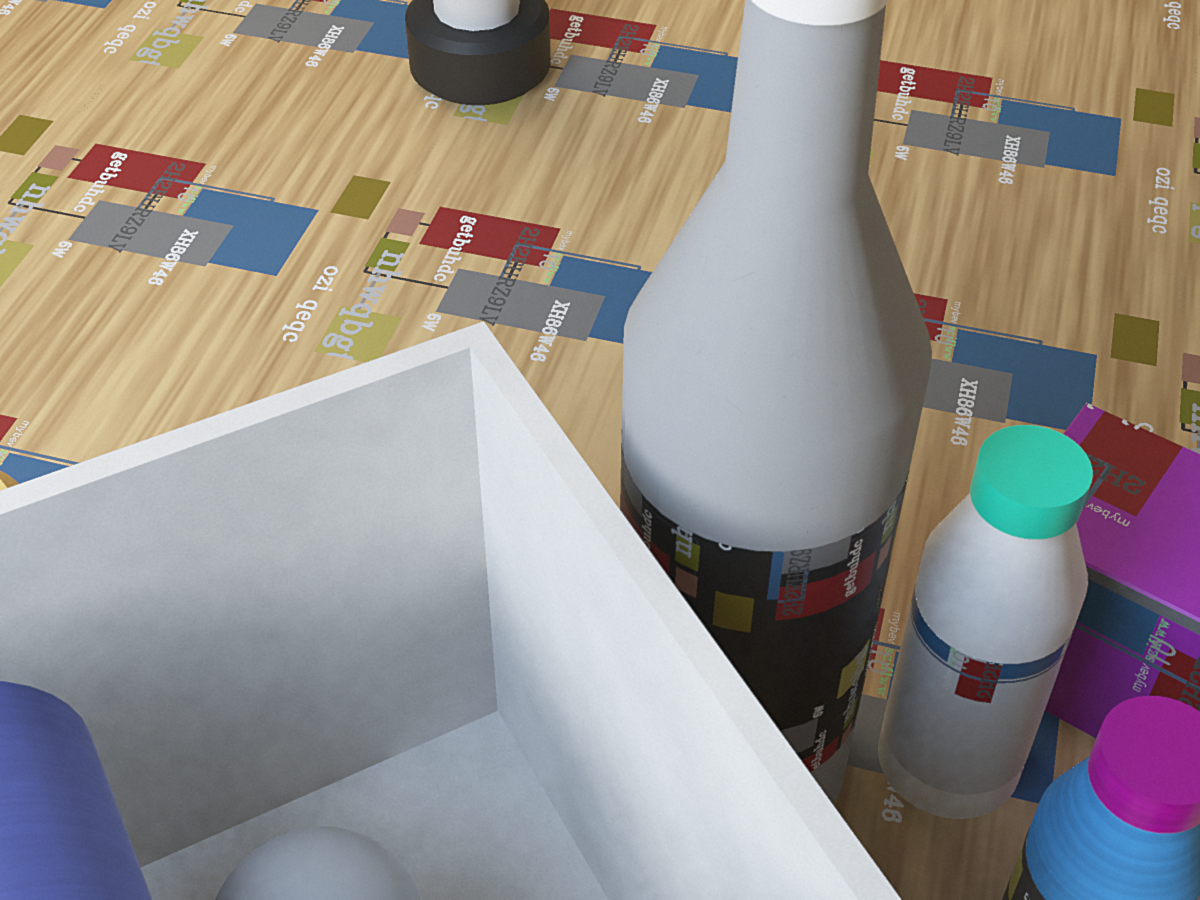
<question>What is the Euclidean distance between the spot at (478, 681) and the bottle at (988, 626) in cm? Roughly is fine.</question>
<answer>About 17 centimetres.</answer>
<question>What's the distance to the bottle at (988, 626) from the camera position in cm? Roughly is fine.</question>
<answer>About 45 centimetres.</answer>
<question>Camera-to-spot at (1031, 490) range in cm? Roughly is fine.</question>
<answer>About 42 centimetres.</answer>
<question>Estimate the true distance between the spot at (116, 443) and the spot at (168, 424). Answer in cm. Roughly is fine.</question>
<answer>About 2 centimetres.</answer>
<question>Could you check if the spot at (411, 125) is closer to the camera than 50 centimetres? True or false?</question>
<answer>False.</answer>
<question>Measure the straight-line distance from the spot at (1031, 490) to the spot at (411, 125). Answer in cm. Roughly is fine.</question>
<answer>About 44 centimetres.</answer>
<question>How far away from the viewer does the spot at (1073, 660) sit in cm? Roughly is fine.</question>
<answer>About 52 centimetres.</answer>
